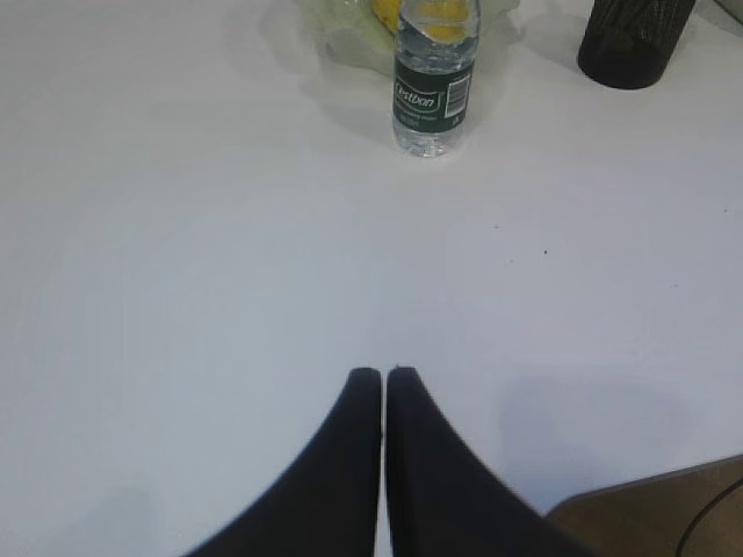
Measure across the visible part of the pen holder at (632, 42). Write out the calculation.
True size: about 7.8 cm
Edge pixels: (587, 23), (673, 50)
Size in the image = sqrt((673 - 587)^2 + (50 - 23)^2) = 90 px
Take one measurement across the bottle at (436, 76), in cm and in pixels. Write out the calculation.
True size: about 5.7 cm
Edge pixels: (394, 73), (470, 80)
Size in the image = sqrt((470 - 394)^2 + (80 - 73)^2) = 76 px
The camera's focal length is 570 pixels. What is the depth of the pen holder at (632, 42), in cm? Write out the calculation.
Depth = focal length * true size / size in the image = 570 * 7.8 / 90 = 49.4 cm
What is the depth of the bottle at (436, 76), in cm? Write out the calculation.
Depth = focal length * true size / size in the image = 570 * 5.7 / 76 = 42.8 cm
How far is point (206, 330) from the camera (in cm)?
38.0
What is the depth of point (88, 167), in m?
0.47
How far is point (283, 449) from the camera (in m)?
0.33
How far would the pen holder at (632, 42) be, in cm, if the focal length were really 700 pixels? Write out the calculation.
Depth = focal length * true size / size in the image = 700 * 7.8 / 90 = 60.7 cm
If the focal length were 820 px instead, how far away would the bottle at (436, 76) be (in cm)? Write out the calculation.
Depth = focal length * true size / size in the image = 820 * 5.7 / 76 = 61.5 cm
